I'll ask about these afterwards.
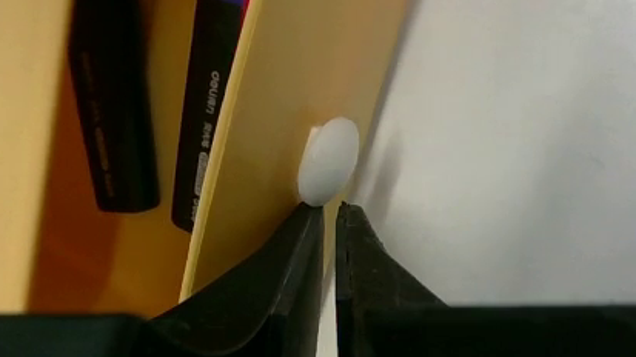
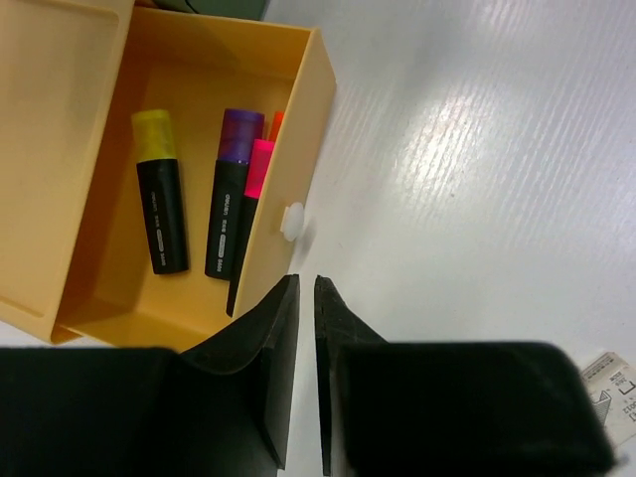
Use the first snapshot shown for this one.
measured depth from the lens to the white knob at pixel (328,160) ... 144mm
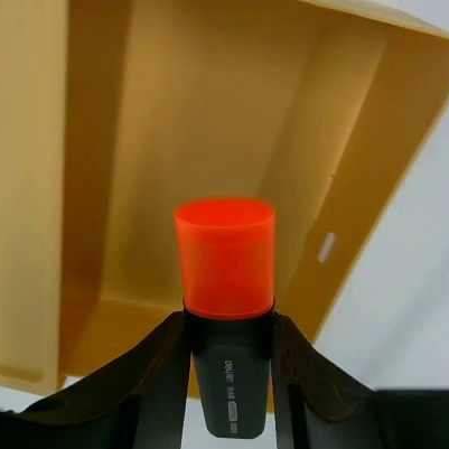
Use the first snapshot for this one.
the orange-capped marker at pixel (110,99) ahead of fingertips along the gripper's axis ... 50mm
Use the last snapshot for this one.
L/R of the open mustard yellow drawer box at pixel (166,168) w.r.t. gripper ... left
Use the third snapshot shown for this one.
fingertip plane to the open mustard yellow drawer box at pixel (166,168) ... 90mm
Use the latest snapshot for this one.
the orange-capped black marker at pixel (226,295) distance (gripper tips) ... 29mm
